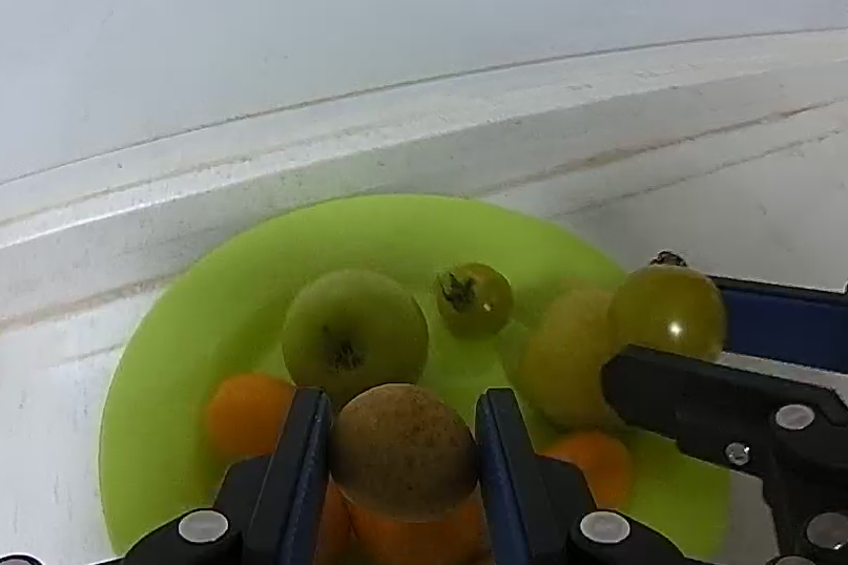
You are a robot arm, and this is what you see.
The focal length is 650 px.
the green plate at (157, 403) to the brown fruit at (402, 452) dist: 13.7 cm
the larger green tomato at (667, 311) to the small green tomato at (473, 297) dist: 11.2 cm
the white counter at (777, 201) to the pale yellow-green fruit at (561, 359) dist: 22.9 cm
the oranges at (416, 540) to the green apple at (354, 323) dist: 7.0 cm
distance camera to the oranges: 16.5 cm
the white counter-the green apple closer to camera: The green apple
